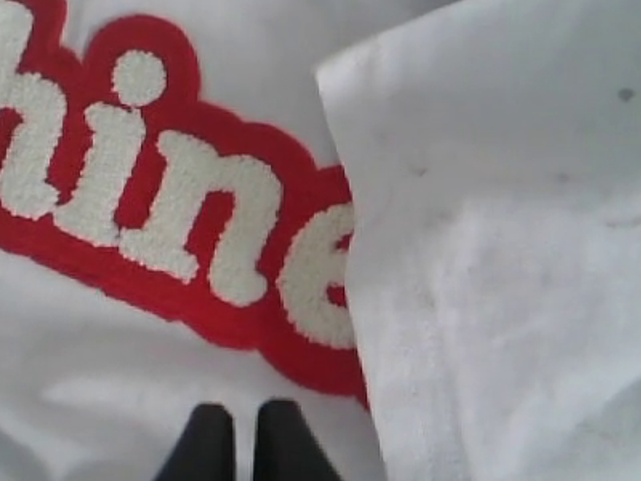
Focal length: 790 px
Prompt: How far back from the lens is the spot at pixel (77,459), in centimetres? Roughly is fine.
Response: 24 cm

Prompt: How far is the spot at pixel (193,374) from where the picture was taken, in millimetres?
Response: 242 mm

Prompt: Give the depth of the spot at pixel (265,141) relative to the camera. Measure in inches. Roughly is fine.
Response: 10 in

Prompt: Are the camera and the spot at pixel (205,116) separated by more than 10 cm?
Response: Yes

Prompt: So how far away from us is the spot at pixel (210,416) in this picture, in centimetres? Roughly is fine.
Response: 11 cm

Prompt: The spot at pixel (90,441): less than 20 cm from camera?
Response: No

